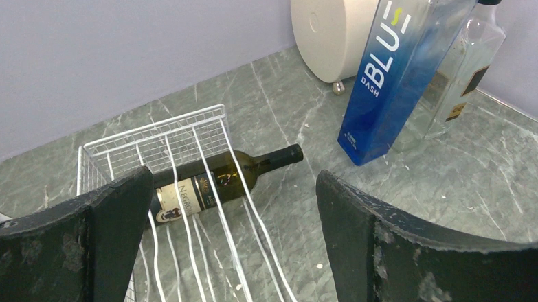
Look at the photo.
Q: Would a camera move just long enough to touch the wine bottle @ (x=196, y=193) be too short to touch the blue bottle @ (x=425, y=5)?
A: no
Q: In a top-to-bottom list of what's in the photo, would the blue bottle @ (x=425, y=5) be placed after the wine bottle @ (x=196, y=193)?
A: no
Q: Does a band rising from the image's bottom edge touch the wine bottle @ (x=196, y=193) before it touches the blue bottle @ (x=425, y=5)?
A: yes
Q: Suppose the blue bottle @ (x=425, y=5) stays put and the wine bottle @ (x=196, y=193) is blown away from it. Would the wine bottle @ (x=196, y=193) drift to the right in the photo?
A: no
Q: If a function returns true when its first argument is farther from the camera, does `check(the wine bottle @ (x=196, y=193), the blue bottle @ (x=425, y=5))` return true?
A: yes
